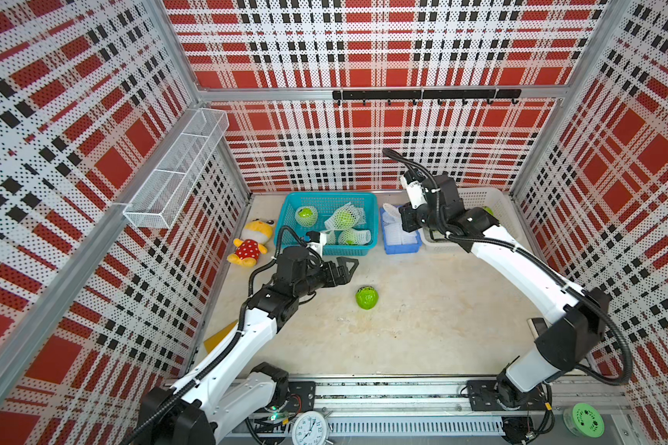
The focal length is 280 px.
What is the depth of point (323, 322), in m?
0.880
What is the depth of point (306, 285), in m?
0.656
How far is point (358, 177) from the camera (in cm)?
124.6
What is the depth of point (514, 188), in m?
1.236
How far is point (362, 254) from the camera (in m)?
1.007
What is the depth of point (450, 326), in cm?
87.7
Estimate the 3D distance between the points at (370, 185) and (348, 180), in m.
0.100
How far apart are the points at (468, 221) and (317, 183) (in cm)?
84.5
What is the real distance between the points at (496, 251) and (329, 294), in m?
0.592
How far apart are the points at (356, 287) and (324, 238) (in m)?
0.280
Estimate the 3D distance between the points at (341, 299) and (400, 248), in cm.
27.1
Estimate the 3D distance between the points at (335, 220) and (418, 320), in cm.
42.9
